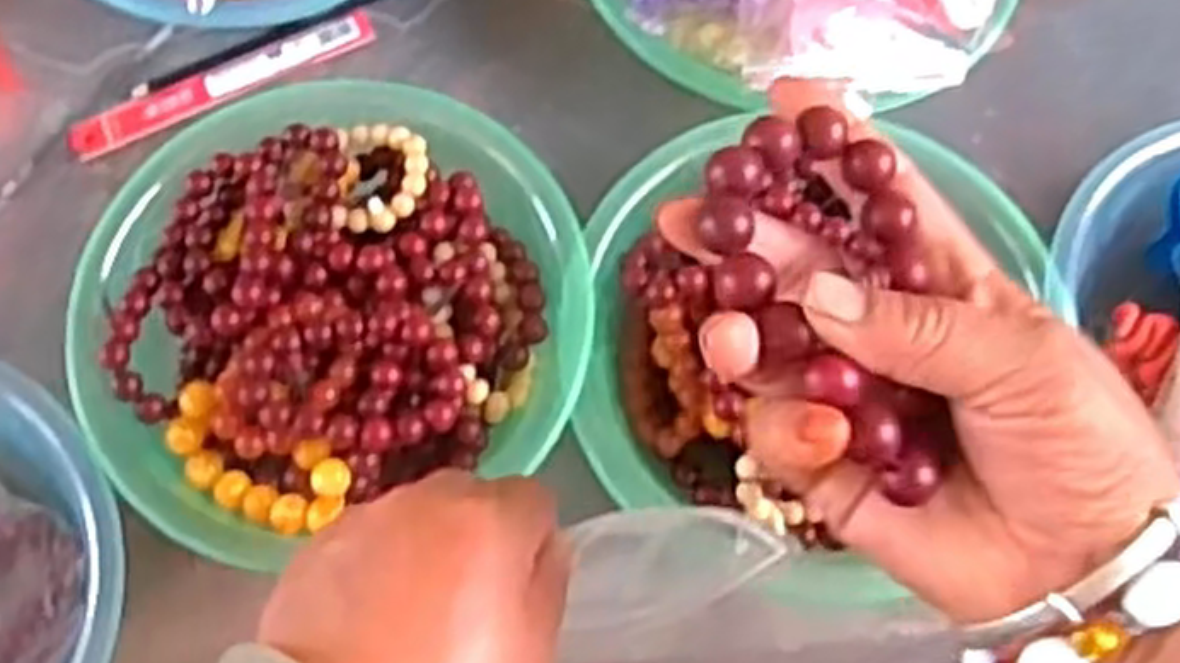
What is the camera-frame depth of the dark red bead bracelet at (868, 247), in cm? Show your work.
Edges: (705, 173), (949, 427)
Real size across the line of sight ≈ 8.6 cm
Size in the image = √((949 − 705)² + (427 − 173)²) = 352 px
Focal length ≈ 1300 px
Depth = focal length × real size / size in the image = 1300 × 8.6 / 352 = 31.8 cm
